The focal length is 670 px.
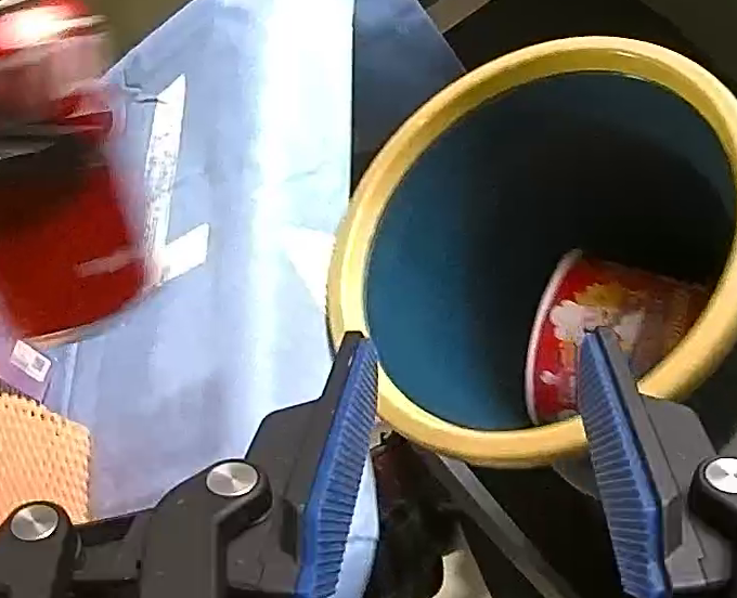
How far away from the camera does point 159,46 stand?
0.547m

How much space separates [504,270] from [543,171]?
73 mm

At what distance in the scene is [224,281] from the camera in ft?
1.171

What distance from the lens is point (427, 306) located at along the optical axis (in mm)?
406

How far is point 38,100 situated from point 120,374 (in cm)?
22.7

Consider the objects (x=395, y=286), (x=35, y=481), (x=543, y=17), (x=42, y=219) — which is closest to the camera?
(x=42, y=219)

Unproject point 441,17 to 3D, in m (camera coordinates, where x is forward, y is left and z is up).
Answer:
(1.531, -0.170, 0.687)

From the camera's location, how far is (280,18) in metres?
0.471

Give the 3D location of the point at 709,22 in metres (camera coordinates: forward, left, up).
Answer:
(0.839, -0.504, 0.405)

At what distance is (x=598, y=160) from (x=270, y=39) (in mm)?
249

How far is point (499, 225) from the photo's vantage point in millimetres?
427

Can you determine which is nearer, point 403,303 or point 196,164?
point 403,303

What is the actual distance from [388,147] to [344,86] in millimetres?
102

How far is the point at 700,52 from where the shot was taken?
0.970 metres

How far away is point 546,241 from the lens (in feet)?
1.455

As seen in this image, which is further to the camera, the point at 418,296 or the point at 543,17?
the point at 543,17

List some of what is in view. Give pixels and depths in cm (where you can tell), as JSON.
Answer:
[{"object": "noodle cup", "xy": [628, 330]}, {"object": "red can", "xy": [55, 257], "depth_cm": 20.7}, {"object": "pale blue bag", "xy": [215, 85], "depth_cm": 46.9}, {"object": "yellow-rimmed blue bin", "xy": [551, 236], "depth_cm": 44.2}]

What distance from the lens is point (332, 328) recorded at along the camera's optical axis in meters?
0.355
